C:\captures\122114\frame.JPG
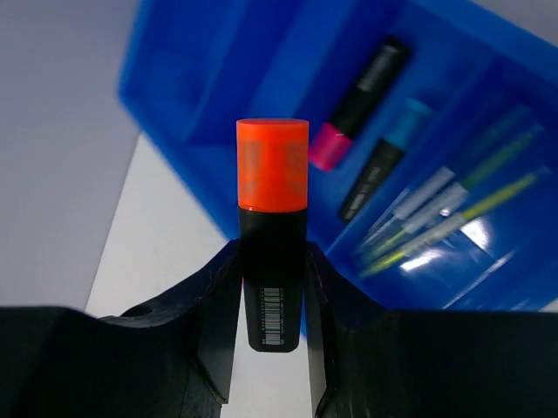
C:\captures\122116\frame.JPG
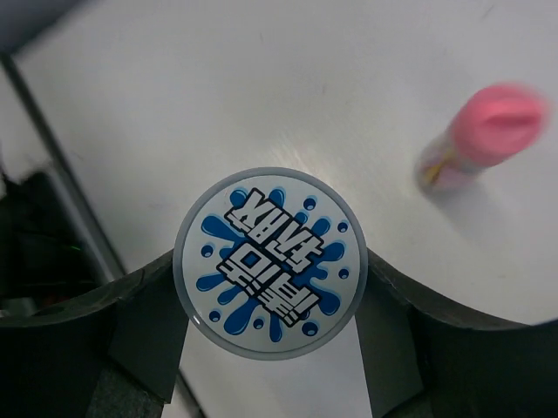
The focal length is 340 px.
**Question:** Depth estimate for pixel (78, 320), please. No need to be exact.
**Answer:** 7 cm.

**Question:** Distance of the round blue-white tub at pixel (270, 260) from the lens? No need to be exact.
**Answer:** 11 cm.

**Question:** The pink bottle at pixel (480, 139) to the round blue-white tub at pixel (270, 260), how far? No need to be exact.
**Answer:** 16 cm.

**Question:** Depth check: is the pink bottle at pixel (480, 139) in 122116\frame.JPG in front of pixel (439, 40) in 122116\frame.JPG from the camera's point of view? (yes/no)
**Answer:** Yes.

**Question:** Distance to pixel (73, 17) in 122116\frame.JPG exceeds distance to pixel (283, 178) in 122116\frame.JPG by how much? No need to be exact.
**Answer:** 32 cm.

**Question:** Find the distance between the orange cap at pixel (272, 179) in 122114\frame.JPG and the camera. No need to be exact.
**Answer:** 12 cm.

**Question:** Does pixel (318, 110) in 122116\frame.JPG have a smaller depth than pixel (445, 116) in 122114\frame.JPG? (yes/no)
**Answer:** No.

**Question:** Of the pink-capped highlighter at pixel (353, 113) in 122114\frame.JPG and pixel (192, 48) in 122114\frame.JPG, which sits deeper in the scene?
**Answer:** Pixel (192, 48) in 122114\frame.JPG.

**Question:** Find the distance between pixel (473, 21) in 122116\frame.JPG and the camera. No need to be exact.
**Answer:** 35 cm.

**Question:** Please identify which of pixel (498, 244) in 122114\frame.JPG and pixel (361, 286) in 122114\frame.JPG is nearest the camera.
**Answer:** Pixel (498, 244) in 122114\frame.JPG.

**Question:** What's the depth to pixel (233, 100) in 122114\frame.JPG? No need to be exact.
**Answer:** 31 cm.

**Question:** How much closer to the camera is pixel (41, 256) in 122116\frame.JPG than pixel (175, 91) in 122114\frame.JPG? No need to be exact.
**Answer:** 6 cm.

